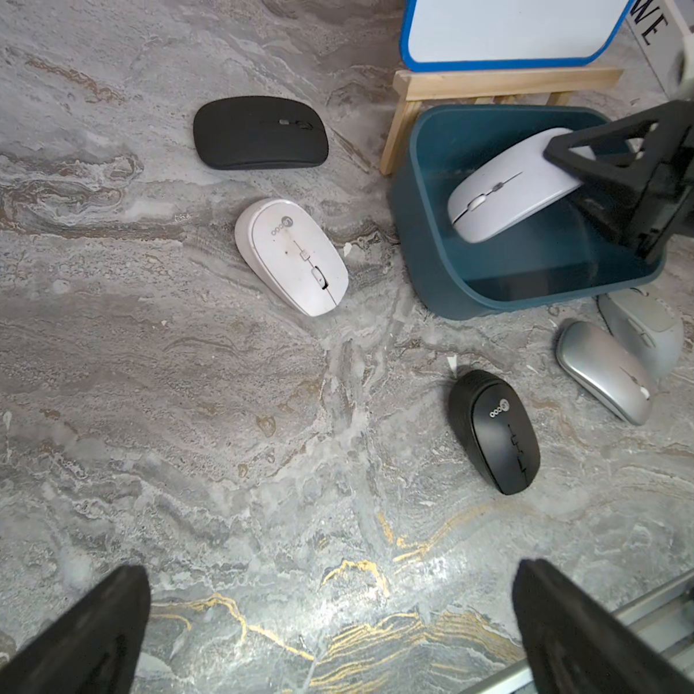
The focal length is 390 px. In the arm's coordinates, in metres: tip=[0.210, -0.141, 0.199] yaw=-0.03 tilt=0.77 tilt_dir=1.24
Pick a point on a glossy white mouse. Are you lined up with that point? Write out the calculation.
Glossy white mouse: at (643, 321)
Where the gripper would land, going straight down: (259, 502)
Gap right in the image ≈ 0.344 m
Gap up in the image ≈ 0.141 m
Image right, in the arm's axes = (cos(yaw), sin(yaw)) = (cos(-0.03), sin(-0.03)) = (1.000, -0.030)
Image up, in the arm's axes = (-sin(yaw), cos(yaw)) = (0.030, 1.000)
Move = gap right × image right + gap up × image up = 0.344 × (1.000, -0.030) + 0.141 × (0.030, 1.000) = (0.348, 0.131) m
New position = tip + move = (0.210, -0.141) + (0.348, 0.131) = (0.558, -0.010) m
Length of the move = √(0.348² + 0.131²) = 0.372 m
Lined up (within 0.02 m)? 0.372 ≥ 0.02, so no
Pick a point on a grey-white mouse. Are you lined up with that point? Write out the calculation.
Grey-white mouse: at (593, 357)
Where the gripper would land, going straight down: (259, 502)
Gap right in the image ≈ 0.294 m
Gap up in the image ≈ 0.110 m
Image right, in the arm's axes = (cos(yaw), sin(yaw)) = (cos(-0.03), sin(-0.03)) = (1.000, -0.030)
Image up, in the arm's axes = (-sin(yaw), cos(yaw)) = (0.030, 1.000)
Move = gap right × image right + gap up × image up = 0.294 × (1.000, -0.030) + 0.110 × (0.030, 1.000) = (0.297, 0.101) m
New position = tip + move = (0.210, -0.141) + (0.297, 0.101) = (0.507, -0.040) m
Length of the move = √(0.297² + 0.101²) = 0.314 m
Lined up (within 0.02 m)? 0.314 ≥ 0.02, so no
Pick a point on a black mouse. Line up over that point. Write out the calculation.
Black mouse: at (489, 423)
Where the gripper would land, going straight down: (259, 502)
Gap right in the image ≈ 0.170 m
Gap up in the image ≈ 0.051 m
Image right, in the arm's axes = (cos(yaw), sin(yaw)) = (cos(-0.03), sin(-0.03)) = (1.000, -0.030)
Image up, in the arm's axes = (-sin(yaw), cos(yaw)) = (0.030, 1.000)
Move = gap right × image right + gap up × image up = 0.170 × (1.000, -0.030) + 0.051 × (0.030, 1.000) = (0.172, 0.046) m
New position = tip + move = (0.210, -0.141) + (0.172, 0.046) = (0.382, -0.095) m
Length of the move = √(0.172² + 0.046²) = 0.178 m
Lined up before moving (within 0.02 m)? 0.178 ≥ 0.02, so no
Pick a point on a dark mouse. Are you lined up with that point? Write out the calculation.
Dark mouse: at (250, 131)
Where the gripper would land, going straight down: (259, 502)
Gap right in the image ≈ -0.021 m
Gap up in the image ≈ 0.262 m
Image right, in the arm's axes = (cos(yaw), sin(yaw)) = (cos(-0.03), sin(-0.03)) = (1.000, -0.030)
Image up, in the arm's axes = (-sin(yaw), cos(yaw)) = (0.030, 1.000)
Move = gap right × image right + gap up × image up = -0.021 × (1.000, -0.030) + 0.262 × (0.030, 1.000) = (-0.013, 0.263) m
New position = tip + move = (0.210, -0.141) + (-0.013, 0.263) = (0.197, 0.122) m
Length of the move = √((-0.013)² + 0.263²) = 0.263 m
Lined up (within 0.02 m)? 0.263 ≥ 0.02, so no
